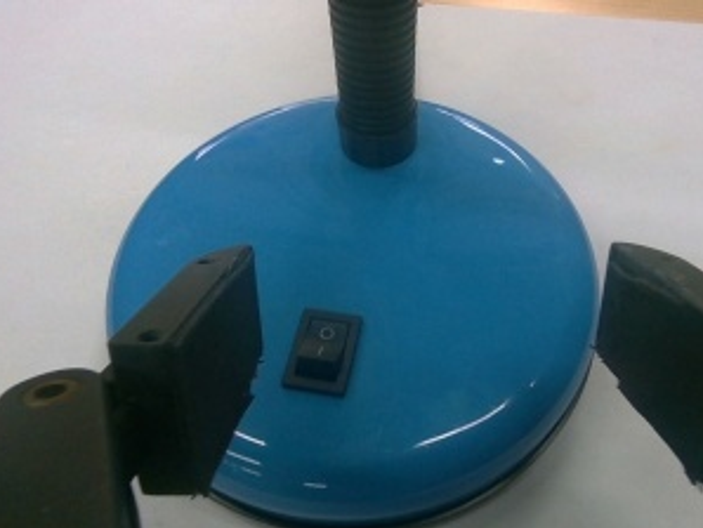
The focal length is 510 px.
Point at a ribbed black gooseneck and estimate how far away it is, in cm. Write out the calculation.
Position in the image: (378, 93)
Edge pixels: (338, 83), (414, 83)
Size in the image = 414 − 338 = 76 px
Actual size ≈ 2.1 cm
Depth = focal length × actual size ÷ size in the image = 510 × 2.1 ÷ 76 = 14.1 cm
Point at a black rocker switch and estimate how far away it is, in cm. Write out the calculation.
Position in the image: (319, 366)
Edge pixels: (313, 390), (331, 312)
Size in the image = √((331 − 313)² + (390 − 312)²) = 80 px
Actual size ≈ 2.0 cm
Depth = focal length × actual size ÷ size in the image = 510 × 2.0 ÷ 80 = 12.8 cm
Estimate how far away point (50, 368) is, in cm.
15.1
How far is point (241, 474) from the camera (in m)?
0.116
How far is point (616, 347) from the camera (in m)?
0.095
